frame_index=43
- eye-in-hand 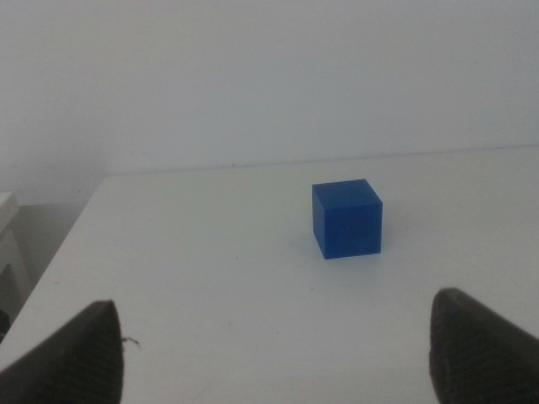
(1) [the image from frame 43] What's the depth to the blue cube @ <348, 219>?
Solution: 425 mm
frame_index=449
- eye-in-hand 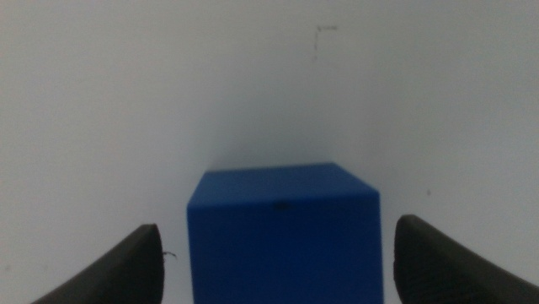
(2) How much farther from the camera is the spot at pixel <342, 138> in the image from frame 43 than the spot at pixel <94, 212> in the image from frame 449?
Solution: 487 mm
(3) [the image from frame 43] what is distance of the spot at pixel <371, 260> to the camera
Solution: 442 mm
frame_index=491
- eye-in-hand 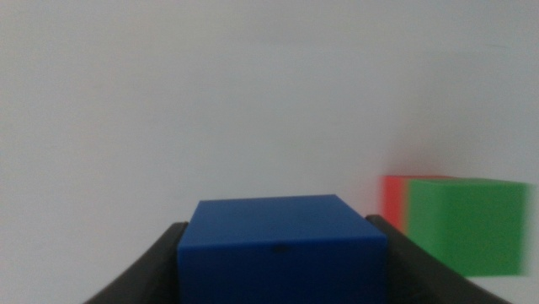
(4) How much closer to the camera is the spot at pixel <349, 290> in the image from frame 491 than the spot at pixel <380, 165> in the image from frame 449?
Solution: 59 mm
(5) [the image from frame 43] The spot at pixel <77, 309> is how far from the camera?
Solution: 413 mm
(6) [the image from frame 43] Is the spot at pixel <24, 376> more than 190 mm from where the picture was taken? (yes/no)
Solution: no
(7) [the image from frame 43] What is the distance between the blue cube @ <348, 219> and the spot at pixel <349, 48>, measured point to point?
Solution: 255 mm
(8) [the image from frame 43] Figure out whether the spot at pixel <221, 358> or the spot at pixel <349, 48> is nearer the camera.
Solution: the spot at pixel <221, 358>
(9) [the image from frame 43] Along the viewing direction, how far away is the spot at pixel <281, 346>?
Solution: 356 mm
